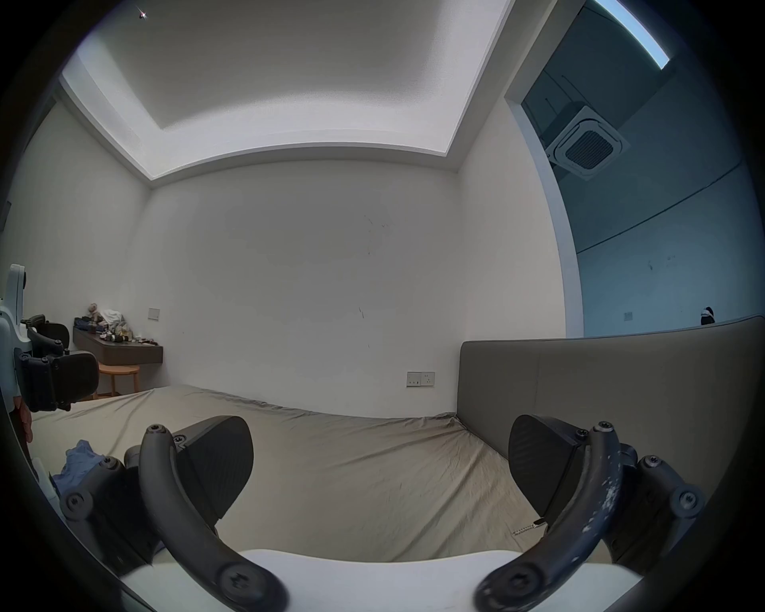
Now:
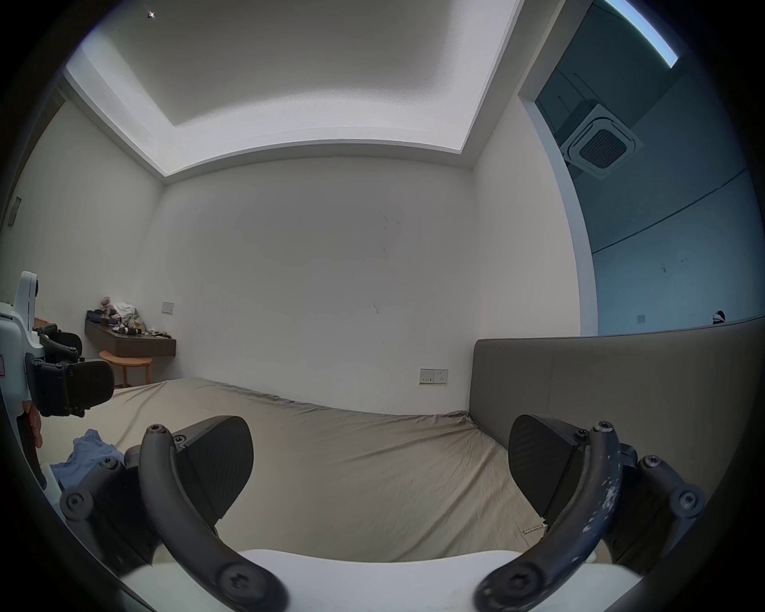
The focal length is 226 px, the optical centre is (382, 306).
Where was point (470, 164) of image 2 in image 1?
[455, 167]
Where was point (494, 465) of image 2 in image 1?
[483, 467]
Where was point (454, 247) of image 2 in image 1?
[439, 249]
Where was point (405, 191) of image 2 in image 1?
[390, 194]
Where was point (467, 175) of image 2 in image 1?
[453, 178]
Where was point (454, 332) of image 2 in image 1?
[440, 334]
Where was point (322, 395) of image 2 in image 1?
[309, 400]
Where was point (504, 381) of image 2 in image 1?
[490, 382]
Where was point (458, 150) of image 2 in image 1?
[443, 152]
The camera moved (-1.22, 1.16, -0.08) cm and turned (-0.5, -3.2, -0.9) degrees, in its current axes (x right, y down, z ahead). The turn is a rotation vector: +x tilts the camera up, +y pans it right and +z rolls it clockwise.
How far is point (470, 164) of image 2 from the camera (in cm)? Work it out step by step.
Match in image 1: (455, 167)
Lens distortion: too large to triangulate
Depth ≈ 152.6 cm
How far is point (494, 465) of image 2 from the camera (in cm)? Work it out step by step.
Match in image 1: (483, 467)
Lens distortion: too large to triangulate
Depth ≈ 65.8 cm
